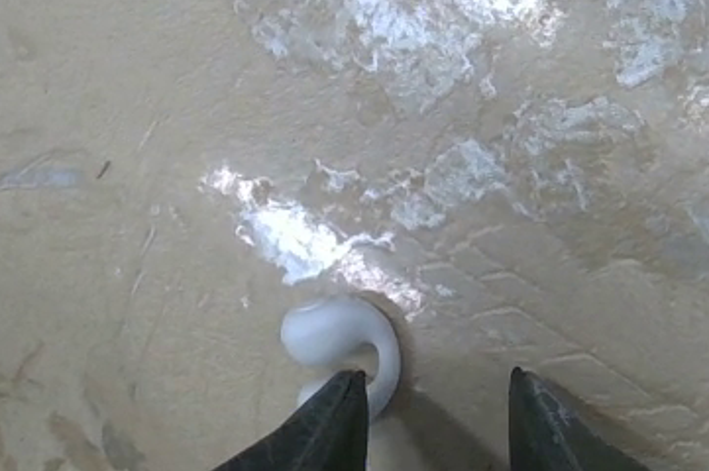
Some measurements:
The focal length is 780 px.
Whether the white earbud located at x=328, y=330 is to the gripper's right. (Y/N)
N.
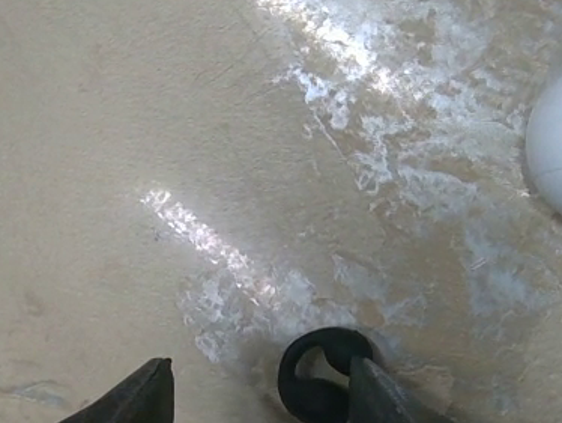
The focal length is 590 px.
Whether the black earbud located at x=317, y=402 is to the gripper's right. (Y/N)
Y.
